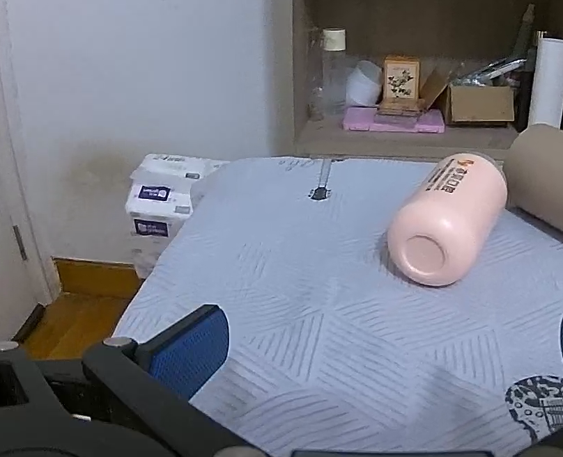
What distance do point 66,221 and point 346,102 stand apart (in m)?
0.93

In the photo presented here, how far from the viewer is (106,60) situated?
1189 millimetres

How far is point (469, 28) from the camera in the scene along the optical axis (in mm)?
922

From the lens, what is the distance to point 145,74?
118.9 centimetres

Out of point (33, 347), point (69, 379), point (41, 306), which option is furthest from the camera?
point (41, 306)

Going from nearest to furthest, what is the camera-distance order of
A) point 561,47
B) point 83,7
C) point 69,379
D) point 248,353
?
point 69,379
point 248,353
point 561,47
point 83,7

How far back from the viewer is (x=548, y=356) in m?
0.26

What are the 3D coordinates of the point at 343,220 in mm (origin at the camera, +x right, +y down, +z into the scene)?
(49, -6, 413)

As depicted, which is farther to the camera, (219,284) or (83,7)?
(83,7)

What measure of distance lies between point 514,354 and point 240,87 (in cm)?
100.4

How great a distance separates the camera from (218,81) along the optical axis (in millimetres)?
1162

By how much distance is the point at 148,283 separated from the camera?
1.140 ft

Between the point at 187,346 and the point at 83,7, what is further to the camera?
the point at 83,7

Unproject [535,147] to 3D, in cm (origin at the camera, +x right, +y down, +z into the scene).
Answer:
(19.5, -6.2, 36.6)

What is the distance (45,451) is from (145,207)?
0.94 metres

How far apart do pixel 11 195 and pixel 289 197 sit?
3.769 feet

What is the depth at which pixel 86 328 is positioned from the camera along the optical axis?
1.42 m

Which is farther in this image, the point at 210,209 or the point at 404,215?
the point at 210,209

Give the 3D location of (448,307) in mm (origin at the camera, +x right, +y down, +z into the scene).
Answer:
(101, 50, 307)

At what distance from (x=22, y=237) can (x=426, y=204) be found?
53.19 inches

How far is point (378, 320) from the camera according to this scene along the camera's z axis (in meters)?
0.30

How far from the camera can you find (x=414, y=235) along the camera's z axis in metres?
0.31

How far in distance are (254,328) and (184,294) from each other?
0.197 ft
